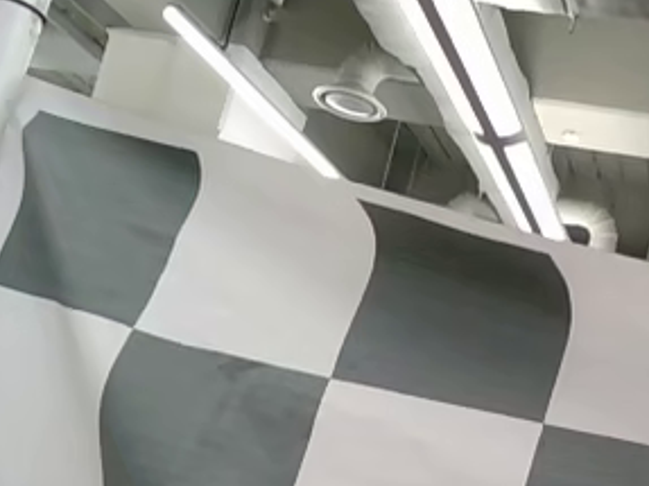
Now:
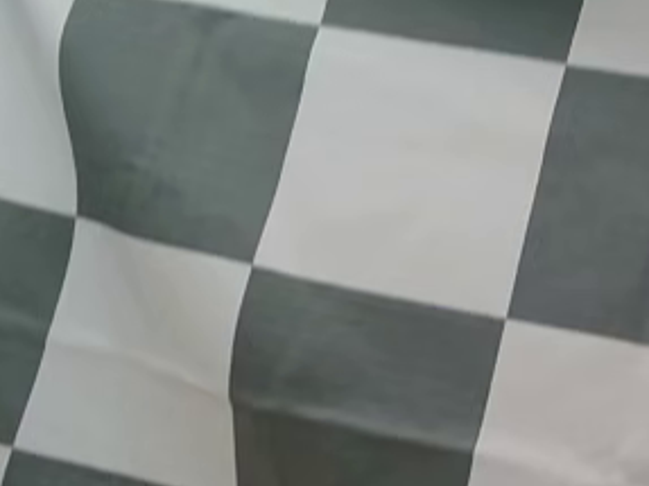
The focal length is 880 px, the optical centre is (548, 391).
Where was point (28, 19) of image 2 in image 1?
[80, 362]
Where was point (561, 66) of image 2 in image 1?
[539, 425]
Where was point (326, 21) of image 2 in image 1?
[336, 375]
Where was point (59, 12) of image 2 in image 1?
[108, 358]
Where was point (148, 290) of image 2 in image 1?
out of view
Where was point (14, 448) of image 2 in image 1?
out of view
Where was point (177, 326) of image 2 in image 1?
out of view
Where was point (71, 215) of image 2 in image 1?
out of view
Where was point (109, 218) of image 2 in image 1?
out of view
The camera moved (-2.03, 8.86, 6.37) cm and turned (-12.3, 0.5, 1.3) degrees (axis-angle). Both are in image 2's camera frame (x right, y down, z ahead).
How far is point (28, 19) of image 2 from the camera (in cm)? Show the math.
Same point in image 1: (80, 362)
Lens distortion: too large to triangulate
Depth ~ 55.6 cm
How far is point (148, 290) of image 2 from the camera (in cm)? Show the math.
Same point in image 1: out of view, so can't triangulate
Depth ~ 54.2 cm
